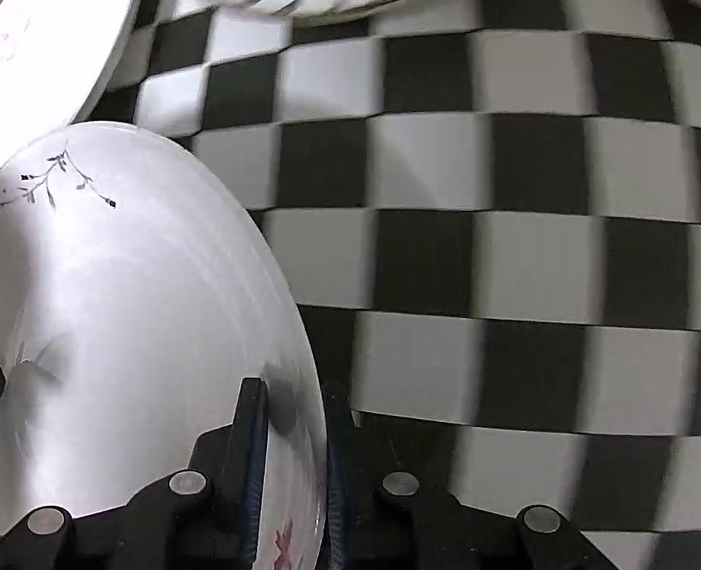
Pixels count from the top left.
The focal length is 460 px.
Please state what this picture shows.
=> A black gripper holds the rim of a white dish with a floral decoration above a black-and-white checkered surface.
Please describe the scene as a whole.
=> A black two-fingered gripper is closed around the edge of a glossy white dish decorated with small floral motifs. Parts of other pale dishes are visible along the top of the view. The surface beneath is covered in a black-and-white checkered pattern.
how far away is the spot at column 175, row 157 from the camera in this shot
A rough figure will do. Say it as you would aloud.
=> one hundred eleven millimetres
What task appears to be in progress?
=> Gripping a dish by its rim
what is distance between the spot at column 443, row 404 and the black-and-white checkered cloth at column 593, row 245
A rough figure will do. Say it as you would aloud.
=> seventy-nine millimetres
